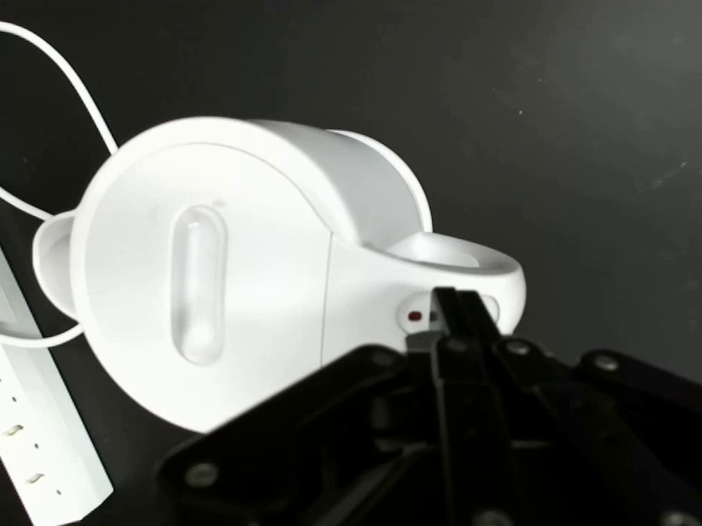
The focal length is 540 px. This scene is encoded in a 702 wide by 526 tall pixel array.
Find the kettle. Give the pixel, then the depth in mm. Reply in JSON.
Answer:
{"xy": [257, 256], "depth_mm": 191}

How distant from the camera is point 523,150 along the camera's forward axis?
0.333 metres

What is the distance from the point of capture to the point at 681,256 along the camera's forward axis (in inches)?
12.68

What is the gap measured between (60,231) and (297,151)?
0.108 metres

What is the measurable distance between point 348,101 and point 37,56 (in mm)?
240

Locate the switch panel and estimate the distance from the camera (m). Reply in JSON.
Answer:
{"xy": [415, 315], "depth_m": 0.186}

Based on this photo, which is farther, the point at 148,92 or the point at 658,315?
the point at 148,92

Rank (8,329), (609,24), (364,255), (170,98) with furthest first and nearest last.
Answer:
(8,329)
(170,98)
(609,24)
(364,255)

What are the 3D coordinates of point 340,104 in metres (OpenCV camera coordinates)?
(-0.007, -0.105, 0.356)

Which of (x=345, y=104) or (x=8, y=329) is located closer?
(x=345, y=104)

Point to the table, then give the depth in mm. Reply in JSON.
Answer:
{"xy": [644, 145], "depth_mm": 317}

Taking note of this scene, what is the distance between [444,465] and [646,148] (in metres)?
0.303

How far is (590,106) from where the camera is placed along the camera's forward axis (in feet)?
1.049

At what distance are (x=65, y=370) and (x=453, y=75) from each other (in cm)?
38.3

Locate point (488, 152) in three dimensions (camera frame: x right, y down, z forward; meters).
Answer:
(0.087, -0.070, 0.338)

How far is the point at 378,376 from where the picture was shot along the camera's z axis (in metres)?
0.114

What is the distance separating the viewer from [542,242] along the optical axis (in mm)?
340

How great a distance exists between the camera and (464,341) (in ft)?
0.423

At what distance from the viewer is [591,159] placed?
1.065ft

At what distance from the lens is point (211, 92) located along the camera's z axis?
0.376m
